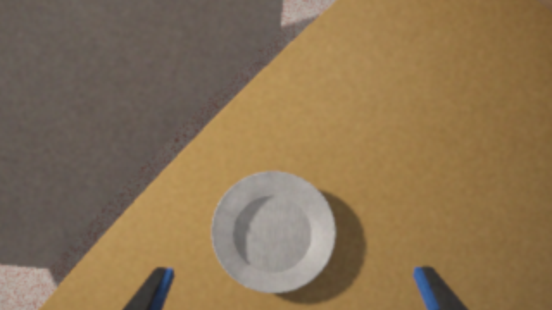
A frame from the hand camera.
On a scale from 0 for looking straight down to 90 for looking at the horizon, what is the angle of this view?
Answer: around 18°
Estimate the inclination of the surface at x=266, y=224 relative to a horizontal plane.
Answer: around 0°
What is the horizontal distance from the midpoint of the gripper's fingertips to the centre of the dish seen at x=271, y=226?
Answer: around 40 mm
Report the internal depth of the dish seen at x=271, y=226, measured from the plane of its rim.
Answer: around 29 mm
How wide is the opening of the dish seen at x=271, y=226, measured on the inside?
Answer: around 121 mm
